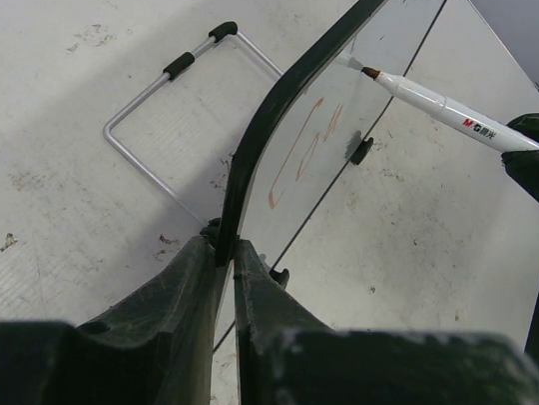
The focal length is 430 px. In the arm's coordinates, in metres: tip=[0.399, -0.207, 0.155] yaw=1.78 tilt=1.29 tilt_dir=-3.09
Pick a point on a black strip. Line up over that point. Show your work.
Black strip: pixel (185, 60)
Where the gripper would land: (119, 297)
Offset right in the image ≈ 0.030 m
Offset up in the image ≈ 0.185 m
Image right, in the arm's axes = (cos(yaw), sin(yaw)) = (cos(1.78), sin(1.78)) = (-0.208, 0.978)
Image up, in the arm's axes = (-sin(yaw), cos(yaw)) = (-0.978, -0.208)
Move = offset right × image right + offset up × image up = 0.030 × (-0.208, 0.978) + 0.185 × (-0.978, -0.208) = (-0.187, -0.009) m
Target = tip + move = (0.399, -0.207) + (-0.187, -0.009) = (0.212, -0.216) m
Distance to move = √((-0.187)² + (-0.009)²) = 0.187 m
Already lined up (within 0.02 m)? 0.187 ≥ 0.02, so no
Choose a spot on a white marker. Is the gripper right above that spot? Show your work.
White marker: pixel (446, 110)
Where the gripper would land: (119, 297)
Offset right in the image ≈ 0.083 m
Offset up in the image ≈ 0.061 m
Image right, in the arm's axes = (cos(yaw), sin(yaw)) = (cos(1.78), sin(1.78)) = (-0.208, 0.978)
Image up, in the arm's axes = (-sin(yaw), cos(yaw)) = (-0.978, -0.208)
Move = offset right × image right + offset up × image up = 0.083 × (-0.208, 0.978) + 0.061 × (-0.978, -0.208) = (-0.077, 0.068) m
Target = tip + move = (0.399, -0.207) + (-0.077, 0.068) = (0.322, -0.139) m
Distance to move = √((-0.077)² + 0.068²) = 0.103 m
Lined up (within 0.02 m)? 0.103 ≥ 0.02, so no
